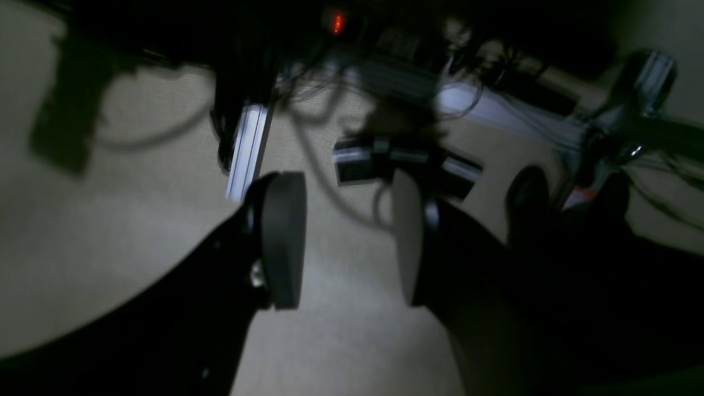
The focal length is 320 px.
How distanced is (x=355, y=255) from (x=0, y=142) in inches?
9.91

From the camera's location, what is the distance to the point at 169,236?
230mm

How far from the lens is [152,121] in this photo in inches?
8.05

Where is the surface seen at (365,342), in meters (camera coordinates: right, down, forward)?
(0.011, 0.119, 0.264)

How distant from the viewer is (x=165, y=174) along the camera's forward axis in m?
0.215

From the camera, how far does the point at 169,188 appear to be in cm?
21.8

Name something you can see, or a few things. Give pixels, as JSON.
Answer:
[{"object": "metal profile", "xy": [251, 148]}]

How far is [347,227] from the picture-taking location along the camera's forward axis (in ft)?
0.756

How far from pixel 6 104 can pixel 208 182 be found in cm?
13.4

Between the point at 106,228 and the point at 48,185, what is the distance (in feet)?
0.152

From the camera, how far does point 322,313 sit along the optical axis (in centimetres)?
25.4

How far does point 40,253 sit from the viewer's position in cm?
23.3

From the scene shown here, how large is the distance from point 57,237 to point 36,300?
6.8 centimetres

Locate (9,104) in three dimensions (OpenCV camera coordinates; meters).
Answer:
(-0.219, -0.060, 0.198)

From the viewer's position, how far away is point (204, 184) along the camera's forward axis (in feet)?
0.716
